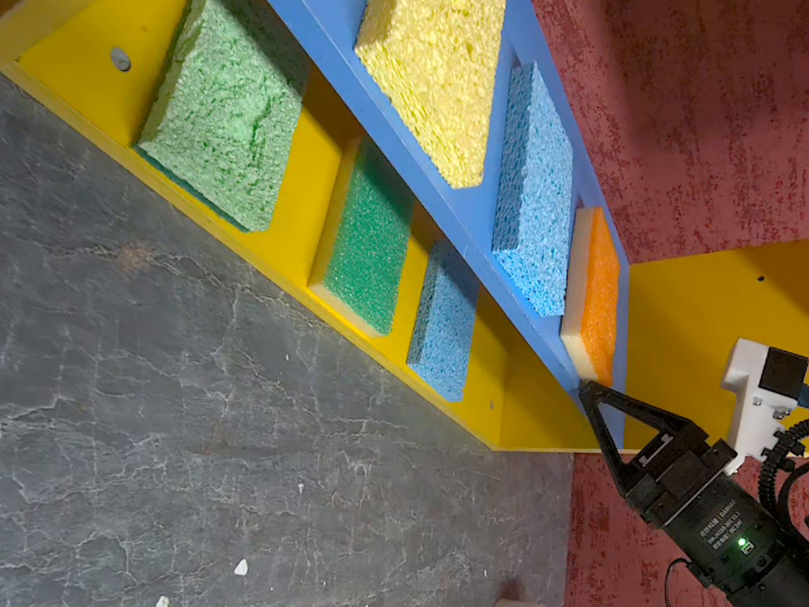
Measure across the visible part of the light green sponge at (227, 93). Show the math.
Real size: about 7.4 cm
Edges: (166, 71), (298, 120)
Size in the image = sqrt((298 - 166)^2 + (120 - 71)^2) = 141 px
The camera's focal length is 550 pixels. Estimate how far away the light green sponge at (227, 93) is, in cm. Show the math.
Depth = focal length * real size / size in the image = 550 * 7.4 / 141 = 28.9 cm
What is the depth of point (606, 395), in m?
0.406
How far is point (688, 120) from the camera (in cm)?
60.5
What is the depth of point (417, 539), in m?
0.473
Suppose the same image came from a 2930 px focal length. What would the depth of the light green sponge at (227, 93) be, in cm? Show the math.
Depth = focal length * real size / size in the image = 2930 * 7.4 / 141 = 153.8 cm
